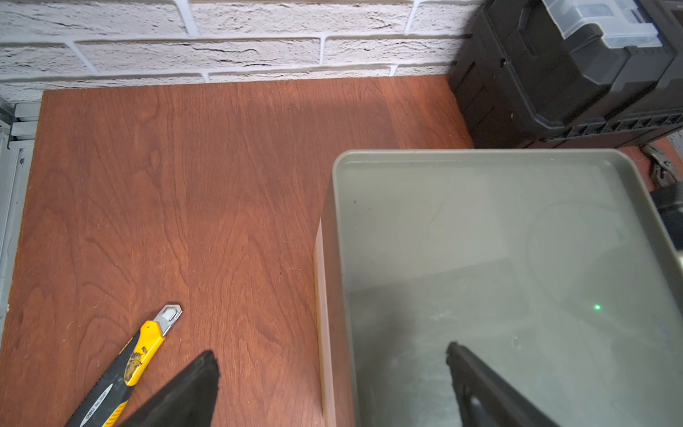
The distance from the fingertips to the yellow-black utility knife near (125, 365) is eleven inches.
